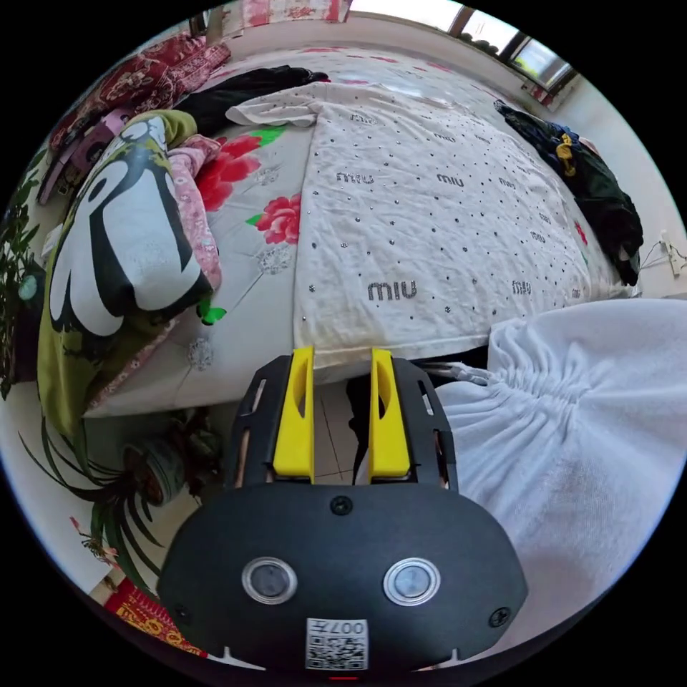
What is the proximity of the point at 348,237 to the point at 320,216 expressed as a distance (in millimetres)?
51

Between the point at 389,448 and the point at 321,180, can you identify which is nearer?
the point at 389,448

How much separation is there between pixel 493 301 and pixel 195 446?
1376mm

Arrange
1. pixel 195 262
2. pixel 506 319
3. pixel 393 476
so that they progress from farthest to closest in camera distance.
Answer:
pixel 506 319 > pixel 195 262 > pixel 393 476

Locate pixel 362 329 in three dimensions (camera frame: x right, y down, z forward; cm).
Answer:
(1.7, -2.1, 22.4)

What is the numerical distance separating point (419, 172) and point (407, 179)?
3.9 centimetres

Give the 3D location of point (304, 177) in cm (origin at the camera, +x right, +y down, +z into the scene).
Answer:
(-6.5, -25.9, 23.8)

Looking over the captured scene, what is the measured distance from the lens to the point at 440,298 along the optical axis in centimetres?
23.3

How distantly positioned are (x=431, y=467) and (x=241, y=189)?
1.267 ft

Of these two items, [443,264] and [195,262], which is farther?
[443,264]

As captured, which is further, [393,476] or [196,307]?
[196,307]

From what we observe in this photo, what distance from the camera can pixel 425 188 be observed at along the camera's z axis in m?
0.249

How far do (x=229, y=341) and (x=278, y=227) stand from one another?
0.160m

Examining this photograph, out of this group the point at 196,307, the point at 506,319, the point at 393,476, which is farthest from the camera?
the point at 506,319

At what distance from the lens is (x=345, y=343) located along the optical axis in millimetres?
223

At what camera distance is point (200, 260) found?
0.179m

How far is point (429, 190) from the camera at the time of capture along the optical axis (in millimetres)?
249

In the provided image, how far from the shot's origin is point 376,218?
238 millimetres

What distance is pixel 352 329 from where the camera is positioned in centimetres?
22.3

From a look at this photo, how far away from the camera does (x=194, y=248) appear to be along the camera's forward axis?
0.568 ft

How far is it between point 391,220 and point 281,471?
0.966ft

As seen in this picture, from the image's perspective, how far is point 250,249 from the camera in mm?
223

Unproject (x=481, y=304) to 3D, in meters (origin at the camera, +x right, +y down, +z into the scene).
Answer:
(0.189, -0.061, 0.241)
